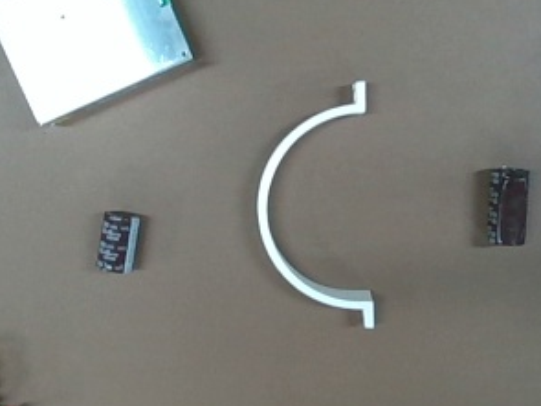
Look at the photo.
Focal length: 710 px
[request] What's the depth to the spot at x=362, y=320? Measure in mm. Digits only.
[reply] 608
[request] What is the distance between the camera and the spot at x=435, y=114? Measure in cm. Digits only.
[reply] 58.8
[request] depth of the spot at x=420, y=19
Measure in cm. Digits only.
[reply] 57.9
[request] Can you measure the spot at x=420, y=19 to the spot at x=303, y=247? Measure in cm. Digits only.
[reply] 21.0
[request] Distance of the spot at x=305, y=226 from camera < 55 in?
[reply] yes
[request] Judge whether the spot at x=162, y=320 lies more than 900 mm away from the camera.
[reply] no
